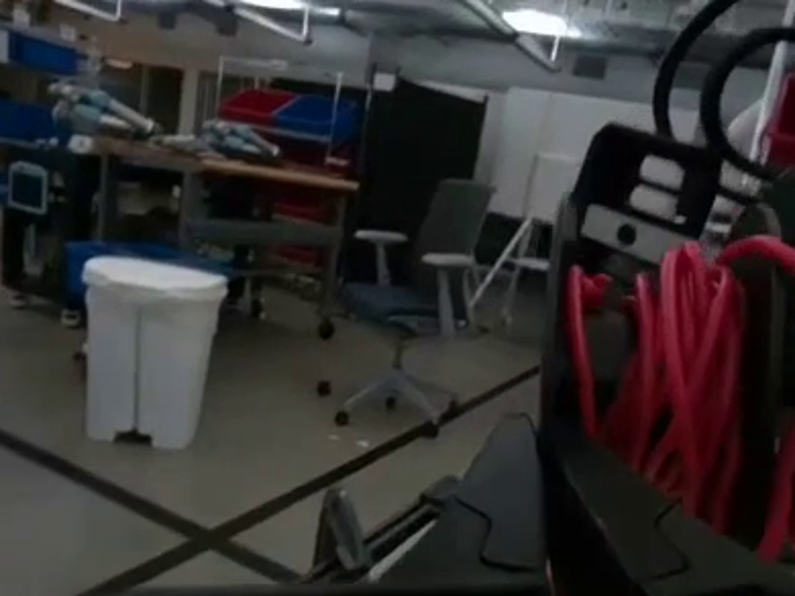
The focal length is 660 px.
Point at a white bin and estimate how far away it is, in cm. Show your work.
Location: (153, 301)
Opposite edges: (89, 345), (206, 360)
Apparent span = sqrt((206 - 89)**2 + (360 - 345)**2) = 118 px
Real span ~ 38.0 cm
Depth = focal length * real span / apparent span = 660 * 38.0 / 118 = 212.5 cm
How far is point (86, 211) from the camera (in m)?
3.30
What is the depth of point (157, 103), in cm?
544.1
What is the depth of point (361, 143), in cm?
460.4
